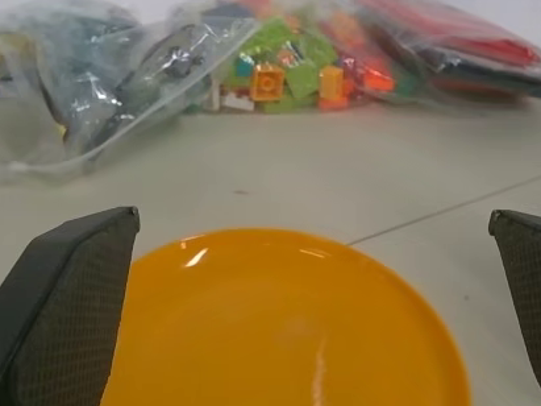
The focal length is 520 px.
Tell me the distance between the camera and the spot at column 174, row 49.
Roughly 444 millimeters.

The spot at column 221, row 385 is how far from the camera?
Roughly 258 millimeters.

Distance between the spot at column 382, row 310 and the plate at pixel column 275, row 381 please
Roughly 82 millimeters.

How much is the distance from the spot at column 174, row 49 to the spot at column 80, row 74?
Roughly 81 millimeters.

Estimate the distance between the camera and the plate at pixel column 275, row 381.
Roughly 263 millimeters.

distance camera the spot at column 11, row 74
Roughly 433 millimeters.

